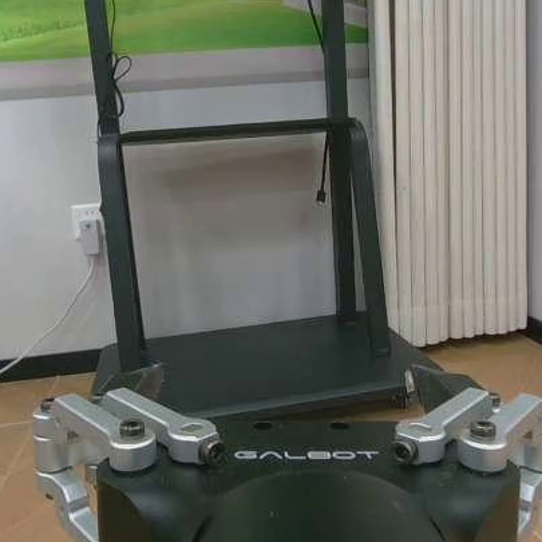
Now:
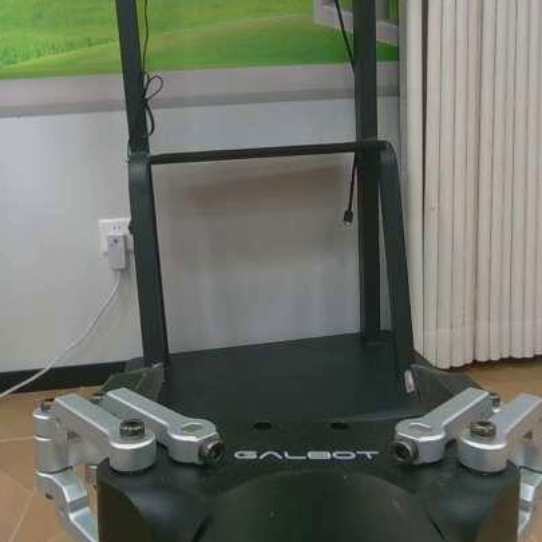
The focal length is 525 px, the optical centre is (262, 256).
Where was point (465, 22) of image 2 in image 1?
[431, 1]
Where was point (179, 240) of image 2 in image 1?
[153, 225]
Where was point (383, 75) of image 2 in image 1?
[352, 57]
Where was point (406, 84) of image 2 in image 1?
[375, 65]
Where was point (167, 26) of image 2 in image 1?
[136, 9]
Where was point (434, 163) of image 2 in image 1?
[404, 142]
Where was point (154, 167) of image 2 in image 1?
[125, 148]
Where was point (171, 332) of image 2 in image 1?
[146, 317]
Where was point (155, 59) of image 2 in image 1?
[123, 41]
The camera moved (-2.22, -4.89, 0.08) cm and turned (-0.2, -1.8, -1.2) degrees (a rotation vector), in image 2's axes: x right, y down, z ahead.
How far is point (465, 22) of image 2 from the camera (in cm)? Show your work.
Match in image 1: (431, 1)
Lens distortion: small
Without the rotation = (431, 1) rotated by (0.2, 1.8, 1.2) degrees = (455, 0)
Disparity in y = 0 - 22 = -22 px
Pixels from centre = 0 - 256 = -256 px
Depth = (focal length · move down - pixels from centre · move ahead) / disparity = (525 · (-4.89) - (-256) · 0.08) / (-22) = (-2567.25 - (-20.48)) / (-22) = -2546.77 / (-22) = 115.8 cm
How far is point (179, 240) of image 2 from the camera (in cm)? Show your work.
Match in image 1: (153, 225)
Lens distortion: small
Without the rotation = (153, 225) rotated by (0.2, 1.8, 1.2) degrees = (171, 221)
Disparity in y = 221 - 240 = -19 px
Pixels from centre = 221 - 256 = -35 px
Depth = (focal length · move down - pixels from centre · move ahead) / disparity = (525 · (-4.89) - (-35) · 0.08) / (-19) = (-2567.25 - (-2.8)) / (-19) = -2564.45 / (-19) = 135.0 cm
